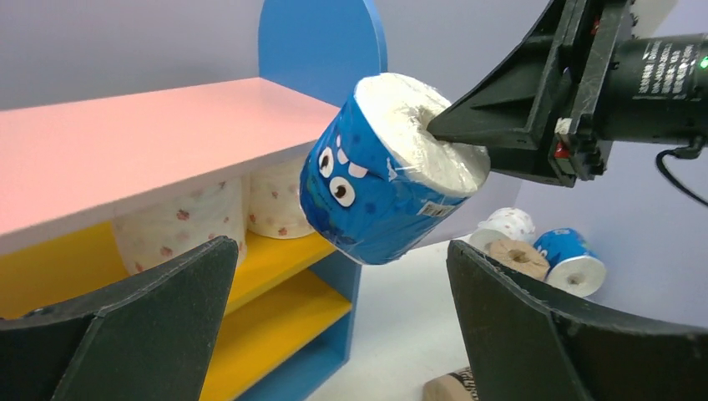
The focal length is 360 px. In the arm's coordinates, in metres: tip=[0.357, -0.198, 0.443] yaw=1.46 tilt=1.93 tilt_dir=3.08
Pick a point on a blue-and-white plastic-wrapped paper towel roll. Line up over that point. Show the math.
Blue-and-white plastic-wrapped paper towel roll: pixel (386, 179)
Spot straight below the gripper: (333, 295)
Offset right in the picture ≈ 0.026 m
Offset up in the picture ≈ 0.075 m
Picture right, in the arm's axes = (cos(yaw), sin(yaw)) = (cos(1.46), sin(1.46)) = (0.111, 0.994)
Picture up, in the arm's axes = (-sin(yaw), cos(yaw)) = (-0.994, 0.111)
Move = offset right * picture right + offset up * picture up = 0.026 * (0.111, 0.994) + 0.075 * (-0.994, 0.111) = (-0.072, 0.034) m
Goal = tip + move = (0.357, -0.198) + (-0.072, 0.034) = (0.285, -0.164) m
Distance to move = sqrt((-0.072)^2 + 0.034^2) = 0.080 m
Lined up to begin with (within 0.02 m)? 0.080 >= 0.02, so no
